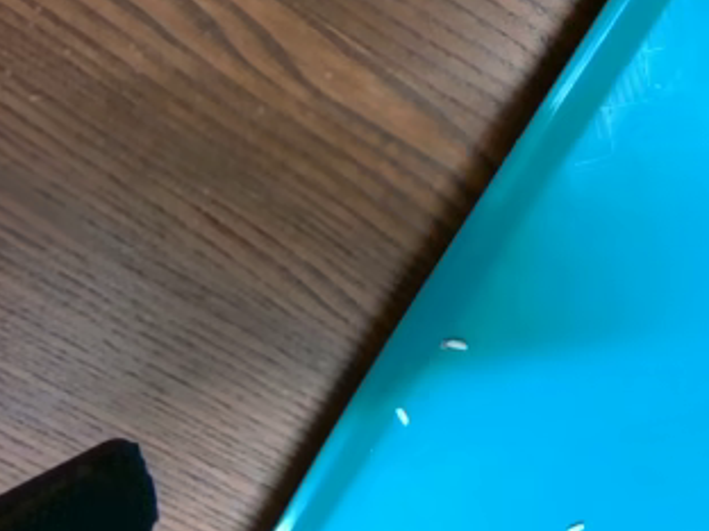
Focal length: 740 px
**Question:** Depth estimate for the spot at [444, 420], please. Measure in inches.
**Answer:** It's 8.4 in away.

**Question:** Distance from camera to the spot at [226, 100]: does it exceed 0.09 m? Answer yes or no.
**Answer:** Yes

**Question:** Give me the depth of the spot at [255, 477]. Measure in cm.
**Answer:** About 22.5 cm from the camera.

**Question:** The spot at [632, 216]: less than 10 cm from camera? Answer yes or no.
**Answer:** No

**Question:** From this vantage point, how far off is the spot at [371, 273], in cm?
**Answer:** 20.3 cm, roughly.

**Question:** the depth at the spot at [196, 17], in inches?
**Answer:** 7.2 in or so.

